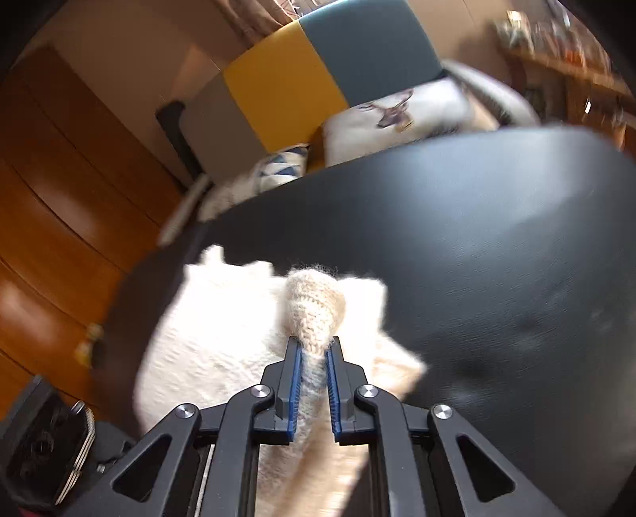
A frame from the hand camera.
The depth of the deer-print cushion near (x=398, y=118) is 57.1cm.
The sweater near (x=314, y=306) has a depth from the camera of 14.3cm.
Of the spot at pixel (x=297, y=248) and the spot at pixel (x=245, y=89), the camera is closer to the spot at pixel (x=297, y=248).
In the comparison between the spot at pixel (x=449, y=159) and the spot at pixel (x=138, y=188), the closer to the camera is the spot at pixel (x=449, y=159).
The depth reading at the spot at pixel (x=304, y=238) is 33.4cm.
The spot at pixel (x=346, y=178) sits 37.6cm from the camera.
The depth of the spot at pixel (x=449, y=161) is 28.6cm.
